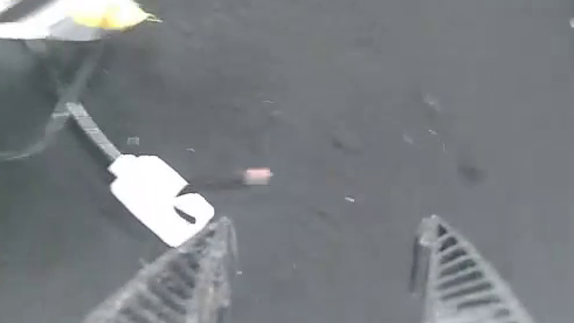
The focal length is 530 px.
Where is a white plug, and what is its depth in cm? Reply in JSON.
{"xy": [146, 185], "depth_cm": 30.5}
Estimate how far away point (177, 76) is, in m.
0.312
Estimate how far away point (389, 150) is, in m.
0.363
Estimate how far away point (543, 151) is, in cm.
41.3
